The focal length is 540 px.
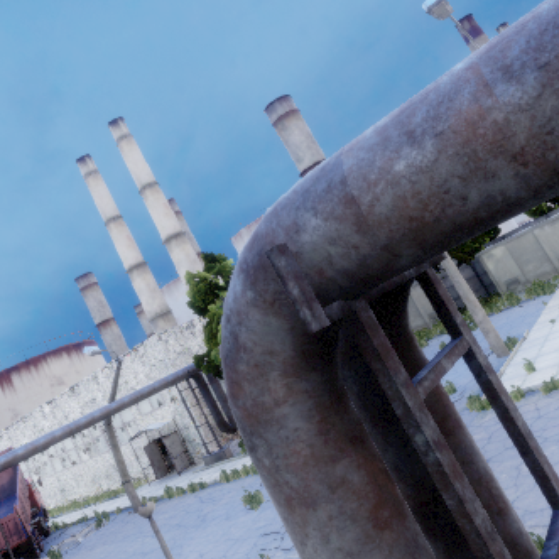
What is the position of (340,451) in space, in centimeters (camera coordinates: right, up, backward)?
(25, -78, -257)

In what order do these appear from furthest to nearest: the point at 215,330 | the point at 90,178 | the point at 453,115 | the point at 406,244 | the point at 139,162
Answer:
the point at 90,178 > the point at 139,162 > the point at 215,330 > the point at 406,244 > the point at 453,115

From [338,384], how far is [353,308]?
1.46 feet

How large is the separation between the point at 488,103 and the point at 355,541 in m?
1.86

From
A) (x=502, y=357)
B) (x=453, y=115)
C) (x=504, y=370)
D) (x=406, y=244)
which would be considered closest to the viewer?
(x=453, y=115)

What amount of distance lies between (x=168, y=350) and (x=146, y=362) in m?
1.91

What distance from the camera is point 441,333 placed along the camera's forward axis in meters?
36.8

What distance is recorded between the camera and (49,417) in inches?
1546

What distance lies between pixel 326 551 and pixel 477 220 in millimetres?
1579

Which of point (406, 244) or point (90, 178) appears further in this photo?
point (90, 178)

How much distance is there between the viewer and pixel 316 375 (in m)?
2.59

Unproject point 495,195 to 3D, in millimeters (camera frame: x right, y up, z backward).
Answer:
(702, 287, -1989)

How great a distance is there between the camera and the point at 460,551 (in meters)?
3.35

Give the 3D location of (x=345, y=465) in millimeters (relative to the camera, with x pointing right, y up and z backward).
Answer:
(269, -841, -2559)

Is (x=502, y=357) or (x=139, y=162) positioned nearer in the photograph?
(x=502, y=357)

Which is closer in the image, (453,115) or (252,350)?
(453,115)

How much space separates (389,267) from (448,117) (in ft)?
2.02

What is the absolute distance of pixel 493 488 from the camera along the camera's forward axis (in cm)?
346

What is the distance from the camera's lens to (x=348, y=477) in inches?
100

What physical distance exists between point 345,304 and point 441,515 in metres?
1.68

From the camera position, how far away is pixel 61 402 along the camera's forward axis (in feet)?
125

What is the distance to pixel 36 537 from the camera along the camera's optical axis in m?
27.0

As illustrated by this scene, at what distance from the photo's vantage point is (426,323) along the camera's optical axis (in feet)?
140
